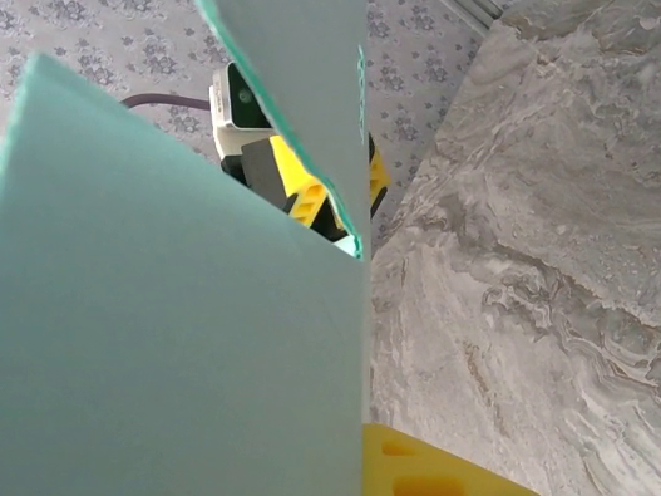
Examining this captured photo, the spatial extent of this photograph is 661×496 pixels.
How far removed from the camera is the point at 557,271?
456mm

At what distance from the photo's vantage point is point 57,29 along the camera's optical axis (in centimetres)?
61.9

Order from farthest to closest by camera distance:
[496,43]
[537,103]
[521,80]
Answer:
[496,43] > [521,80] > [537,103]

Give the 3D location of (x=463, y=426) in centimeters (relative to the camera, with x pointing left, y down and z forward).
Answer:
(-13.1, 17.6, 47.2)

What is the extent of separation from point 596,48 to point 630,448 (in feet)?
1.449

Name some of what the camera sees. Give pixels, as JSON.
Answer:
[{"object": "card", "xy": [158, 379]}]

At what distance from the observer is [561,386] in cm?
39.7

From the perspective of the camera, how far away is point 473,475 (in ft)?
0.228

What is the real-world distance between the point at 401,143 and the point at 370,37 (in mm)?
179

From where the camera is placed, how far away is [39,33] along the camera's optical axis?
0.605 meters

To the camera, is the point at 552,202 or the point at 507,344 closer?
the point at 507,344

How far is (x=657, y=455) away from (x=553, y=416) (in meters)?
0.087

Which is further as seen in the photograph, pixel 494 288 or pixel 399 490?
pixel 494 288

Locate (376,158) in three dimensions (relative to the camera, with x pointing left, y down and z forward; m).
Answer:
(-0.026, -0.049, 0.273)

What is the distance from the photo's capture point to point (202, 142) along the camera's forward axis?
743 millimetres

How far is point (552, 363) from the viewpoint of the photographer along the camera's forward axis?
415 mm

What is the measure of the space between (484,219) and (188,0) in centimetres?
51.9

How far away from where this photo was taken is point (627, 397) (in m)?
0.344
